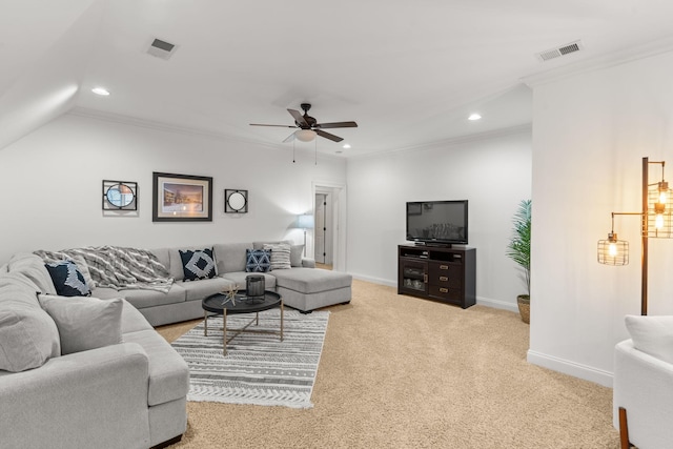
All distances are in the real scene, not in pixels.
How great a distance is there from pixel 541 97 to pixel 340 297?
3357mm

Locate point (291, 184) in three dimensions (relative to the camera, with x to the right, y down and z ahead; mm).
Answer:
(-834, -746, 6422)

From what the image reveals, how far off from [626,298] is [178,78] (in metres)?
4.23

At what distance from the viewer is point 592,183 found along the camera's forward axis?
2.77 m

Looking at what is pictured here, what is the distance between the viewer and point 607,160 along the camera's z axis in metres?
2.71

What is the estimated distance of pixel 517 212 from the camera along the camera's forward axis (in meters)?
4.86

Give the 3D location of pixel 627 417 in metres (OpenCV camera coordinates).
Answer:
(1.54, 1.03, 1.83)

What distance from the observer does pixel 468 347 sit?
136 inches

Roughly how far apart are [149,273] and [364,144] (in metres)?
3.89

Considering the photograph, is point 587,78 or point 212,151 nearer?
point 587,78

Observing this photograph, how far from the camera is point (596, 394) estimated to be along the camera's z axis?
2.55m

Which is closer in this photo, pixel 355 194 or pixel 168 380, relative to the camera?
pixel 168 380

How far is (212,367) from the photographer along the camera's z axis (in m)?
2.94

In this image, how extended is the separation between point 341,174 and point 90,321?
19.1 feet

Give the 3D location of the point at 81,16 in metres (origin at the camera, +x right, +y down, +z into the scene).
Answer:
(-1.37, -1.12, 1.85)

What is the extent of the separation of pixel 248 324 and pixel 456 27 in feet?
11.3

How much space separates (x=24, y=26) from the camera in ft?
5.13

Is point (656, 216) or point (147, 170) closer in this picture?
point (656, 216)

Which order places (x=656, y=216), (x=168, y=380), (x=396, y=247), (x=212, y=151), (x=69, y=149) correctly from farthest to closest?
(x=396, y=247)
(x=212, y=151)
(x=69, y=149)
(x=656, y=216)
(x=168, y=380)

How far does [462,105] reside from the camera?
12.8 ft

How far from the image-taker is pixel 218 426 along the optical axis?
213cm

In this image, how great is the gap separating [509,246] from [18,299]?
5162 mm

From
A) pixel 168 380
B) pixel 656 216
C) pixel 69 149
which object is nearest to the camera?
pixel 168 380
